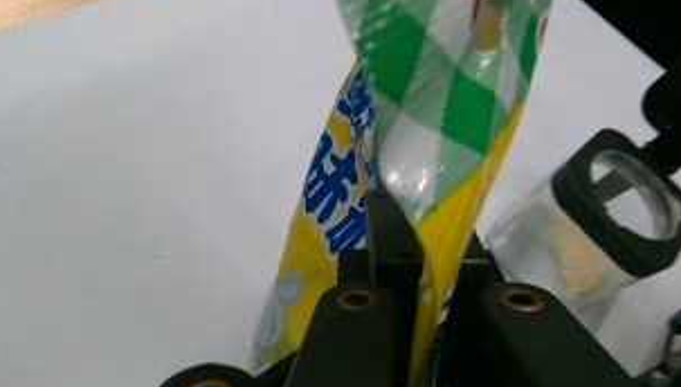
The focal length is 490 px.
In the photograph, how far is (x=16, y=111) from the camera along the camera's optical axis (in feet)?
0.865

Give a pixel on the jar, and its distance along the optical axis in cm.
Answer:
(603, 235), 24.2 cm

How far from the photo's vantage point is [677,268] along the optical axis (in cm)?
36.0

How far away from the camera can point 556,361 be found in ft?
0.194

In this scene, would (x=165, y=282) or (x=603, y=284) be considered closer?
(x=165, y=282)

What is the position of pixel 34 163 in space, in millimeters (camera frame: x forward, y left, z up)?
(252, 154, 15)

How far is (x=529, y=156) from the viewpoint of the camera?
0.372m

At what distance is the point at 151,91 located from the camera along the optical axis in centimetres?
29.6

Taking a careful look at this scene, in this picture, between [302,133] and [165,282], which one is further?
[302,133]

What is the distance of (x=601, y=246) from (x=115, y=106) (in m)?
0.276

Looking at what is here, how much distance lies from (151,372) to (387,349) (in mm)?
188

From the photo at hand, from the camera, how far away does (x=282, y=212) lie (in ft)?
0.920

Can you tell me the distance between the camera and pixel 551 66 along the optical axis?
17.47 inches

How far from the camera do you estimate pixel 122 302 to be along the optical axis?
0.229 m

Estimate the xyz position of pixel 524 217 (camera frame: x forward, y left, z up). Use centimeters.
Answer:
(28.1, -10.8, -1.4)

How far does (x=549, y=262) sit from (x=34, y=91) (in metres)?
0.303

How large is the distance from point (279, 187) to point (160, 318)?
9.8 cm

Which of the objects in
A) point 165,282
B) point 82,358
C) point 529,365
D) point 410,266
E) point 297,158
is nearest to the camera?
point 529,365
